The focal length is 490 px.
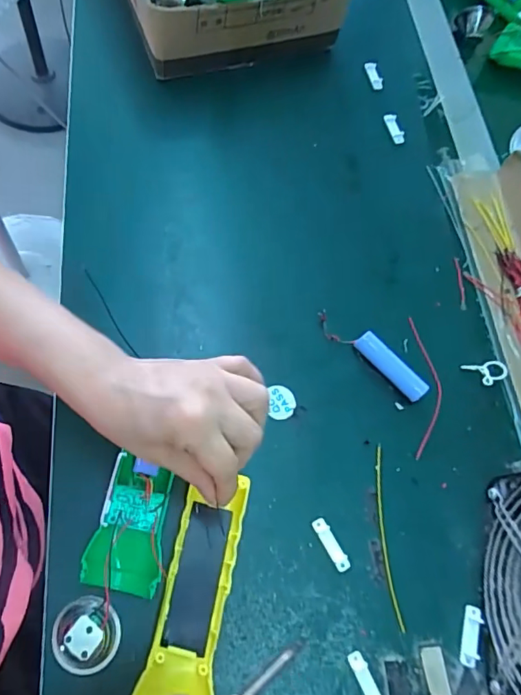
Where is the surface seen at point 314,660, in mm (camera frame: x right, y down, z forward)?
(31, 212, 351)

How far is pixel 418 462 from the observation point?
414 mm

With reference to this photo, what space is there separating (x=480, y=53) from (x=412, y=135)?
0.18 m

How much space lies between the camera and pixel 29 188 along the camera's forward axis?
4.914ft

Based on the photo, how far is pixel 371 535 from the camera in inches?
15.28

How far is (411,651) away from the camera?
367 mm

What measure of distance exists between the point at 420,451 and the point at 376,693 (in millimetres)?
169

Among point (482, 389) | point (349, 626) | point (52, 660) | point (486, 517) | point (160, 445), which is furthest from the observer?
point (482, 389)

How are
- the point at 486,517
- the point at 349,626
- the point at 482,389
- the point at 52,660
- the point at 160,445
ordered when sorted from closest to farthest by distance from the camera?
the point at 160,445
the point at 52,660
the point at 349,626
the point at 486,517
the point at 482,389

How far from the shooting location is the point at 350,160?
51.2 cm

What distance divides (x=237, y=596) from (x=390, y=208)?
374mm

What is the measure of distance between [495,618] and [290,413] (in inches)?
7.44

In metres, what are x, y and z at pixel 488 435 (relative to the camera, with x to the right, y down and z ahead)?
(0.177, 0.070, 0.434)

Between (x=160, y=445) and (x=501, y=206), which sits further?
(x=501, y=206)

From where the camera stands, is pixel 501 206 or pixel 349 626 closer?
pixel 349 626

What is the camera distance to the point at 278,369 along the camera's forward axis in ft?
1.37

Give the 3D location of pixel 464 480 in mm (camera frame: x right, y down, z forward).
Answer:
(151, 102, 415)

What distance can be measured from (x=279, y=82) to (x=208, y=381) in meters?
0.40

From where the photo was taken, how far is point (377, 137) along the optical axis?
21.11 inches

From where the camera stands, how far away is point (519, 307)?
1.570ft

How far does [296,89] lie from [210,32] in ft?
0.36

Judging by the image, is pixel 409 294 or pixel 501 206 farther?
pixel 501 206

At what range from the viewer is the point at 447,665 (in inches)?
14.53
